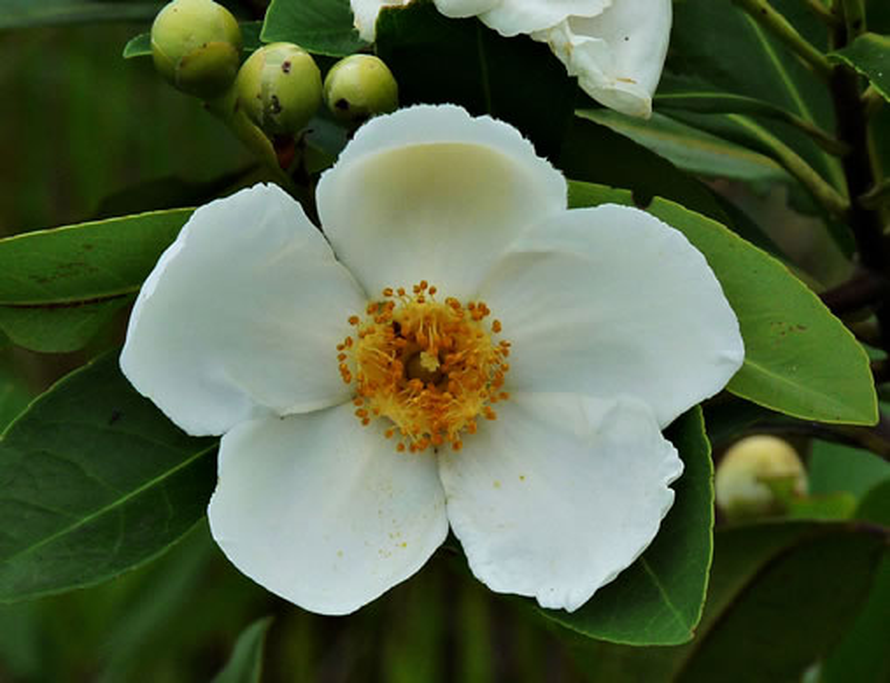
Measured from the camera, the white flower seen at <431, 365> is 0.351 m away.
Along the camera's viewing axis, the green leaf seen at <773, 323> is 0.324 m out.
The flower petal seen at <614, 310> sits 0.326 m from the camera.
Between pixel <652, 132> and pixel <514, 190>, the nearer to the camera turns out to be pixel <514, 190>.
The segment joining the green leaf seen at <773, 323> and the flower petal seen at <614, 310> has a length of 0.023 m.
